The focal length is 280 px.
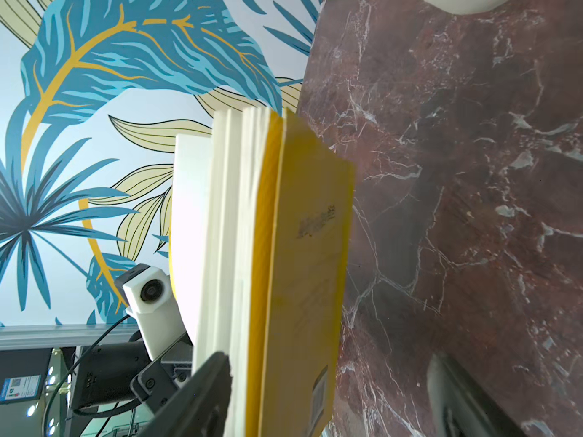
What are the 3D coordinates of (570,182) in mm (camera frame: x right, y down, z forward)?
(155, -19, 138)

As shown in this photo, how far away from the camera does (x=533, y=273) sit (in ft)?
0.50

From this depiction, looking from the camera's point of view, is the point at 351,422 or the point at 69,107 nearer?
the point at 351,422

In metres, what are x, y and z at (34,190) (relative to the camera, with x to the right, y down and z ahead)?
(-0.479, -0.051, 0.603)

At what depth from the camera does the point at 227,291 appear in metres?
0.12

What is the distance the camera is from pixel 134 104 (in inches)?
22.81

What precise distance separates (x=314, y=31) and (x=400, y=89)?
1.119ft

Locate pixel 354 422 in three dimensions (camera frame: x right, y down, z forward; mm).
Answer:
(69, 201, 305)

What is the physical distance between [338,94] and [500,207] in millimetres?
306

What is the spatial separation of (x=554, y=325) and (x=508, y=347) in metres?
0.03

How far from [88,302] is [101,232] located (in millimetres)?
176

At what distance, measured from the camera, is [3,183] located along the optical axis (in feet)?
1.92

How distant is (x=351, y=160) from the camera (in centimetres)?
36.4

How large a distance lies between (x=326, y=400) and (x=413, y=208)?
162 mm

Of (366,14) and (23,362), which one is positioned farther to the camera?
(23,362)

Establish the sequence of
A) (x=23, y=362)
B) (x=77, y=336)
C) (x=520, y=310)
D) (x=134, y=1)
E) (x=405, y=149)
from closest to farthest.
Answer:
(x=520, y=310) < (x=405, y=149) < (x=134, y=1) < (x=77, y=336) < (x=23, y=362)

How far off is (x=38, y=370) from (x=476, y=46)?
1.15m

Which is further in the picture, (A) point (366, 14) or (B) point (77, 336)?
(B) point (77, 336)

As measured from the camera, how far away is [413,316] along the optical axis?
0.24 m

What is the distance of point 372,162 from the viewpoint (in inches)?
12.58

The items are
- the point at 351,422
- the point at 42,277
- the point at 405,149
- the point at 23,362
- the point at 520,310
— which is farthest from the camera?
the point at 23,362

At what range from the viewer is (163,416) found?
74mm

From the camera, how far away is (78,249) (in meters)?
0.67
